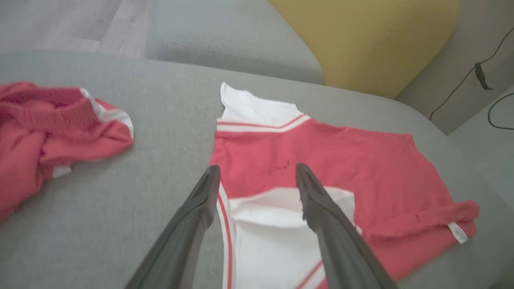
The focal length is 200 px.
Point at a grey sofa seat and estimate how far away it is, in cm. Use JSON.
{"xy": [225, 34], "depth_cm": 55.9}
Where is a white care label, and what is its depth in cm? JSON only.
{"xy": [457, 232], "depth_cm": 28.9}
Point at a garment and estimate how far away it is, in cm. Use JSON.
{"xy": [380, 181], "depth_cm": 30.6}
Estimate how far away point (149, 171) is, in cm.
20.6
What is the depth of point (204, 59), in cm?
52.0
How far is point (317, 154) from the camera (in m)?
0.30
